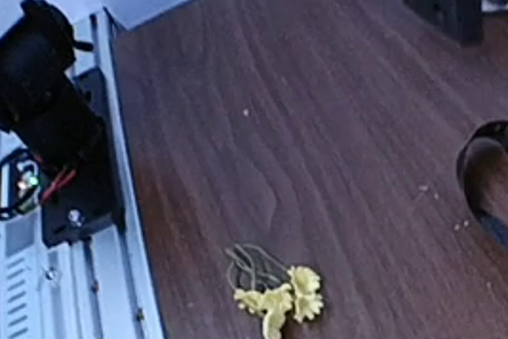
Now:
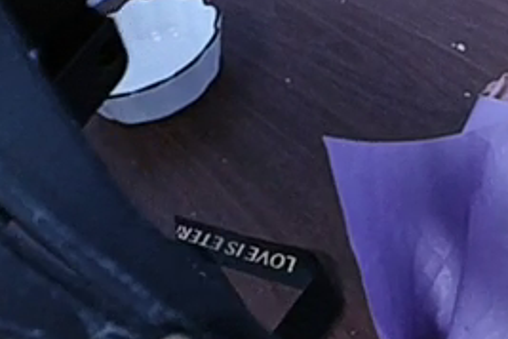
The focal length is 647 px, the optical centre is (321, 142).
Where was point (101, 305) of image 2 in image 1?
moved
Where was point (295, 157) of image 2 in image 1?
out of view
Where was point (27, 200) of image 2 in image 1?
moved
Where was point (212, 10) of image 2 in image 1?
out of view
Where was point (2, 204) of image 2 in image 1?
moved
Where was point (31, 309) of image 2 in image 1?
moved
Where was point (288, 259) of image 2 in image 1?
out of view
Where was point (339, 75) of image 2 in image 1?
out of view
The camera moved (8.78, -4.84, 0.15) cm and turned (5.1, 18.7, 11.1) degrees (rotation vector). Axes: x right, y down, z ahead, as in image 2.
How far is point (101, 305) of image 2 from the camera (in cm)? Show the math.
Same point in image 1: it moved, so can't triangulate
Depth by eye ~ 7.1 cm
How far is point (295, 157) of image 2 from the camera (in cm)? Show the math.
Same point in image 1: out of view, so can't triangulate
Depth by eye ~ 46.2 cm
